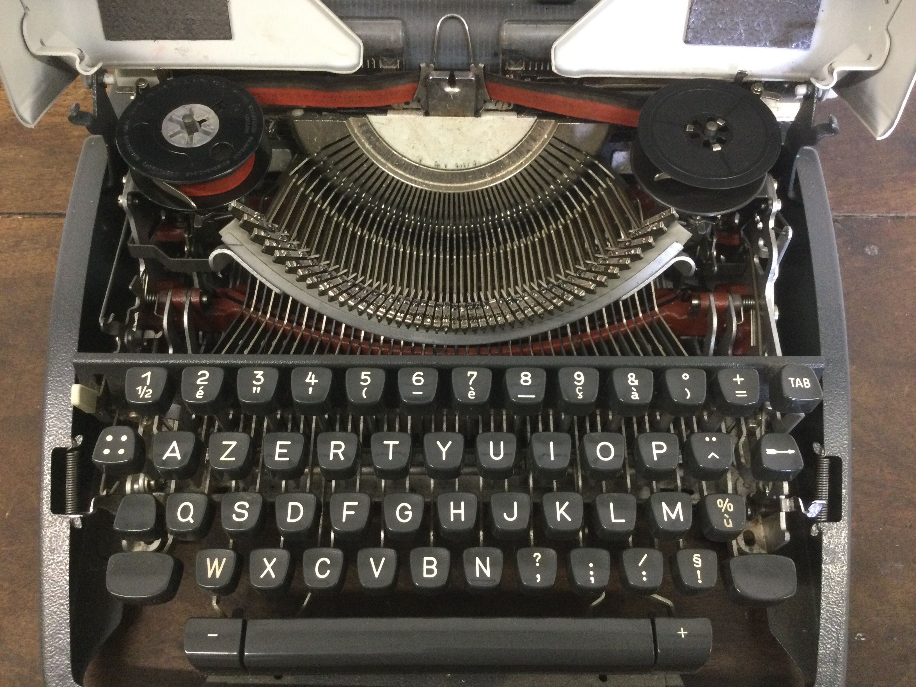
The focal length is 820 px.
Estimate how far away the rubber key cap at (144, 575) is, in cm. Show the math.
Opposite edges: (106, 578), (181, 578)
Real size: about 2.7 cm
Size in pixels = 181 - 106 = 75 px
Depth = focal length * real size / size in pixels = 820 * 2.7 / 75 = 29.5 cm
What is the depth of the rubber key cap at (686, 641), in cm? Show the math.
Opposite edges: (656, 643), (712, 643)
Real size: about 2.0 cm
Size in pixels = 712 - 656 = 56 px
Depth = focal length * real size / size in pixels = 820 * 2.0 / 56 = 29.3 cm
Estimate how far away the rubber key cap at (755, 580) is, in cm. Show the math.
Opposite edges: (724, 579), (796, 579)
Real size: about 2.6 cm
Size in pixels = 796 - 724 = 72 px
Depth = focal length * real size / size in pixels = 820 * 2.6 / 72 = 29.6 cm
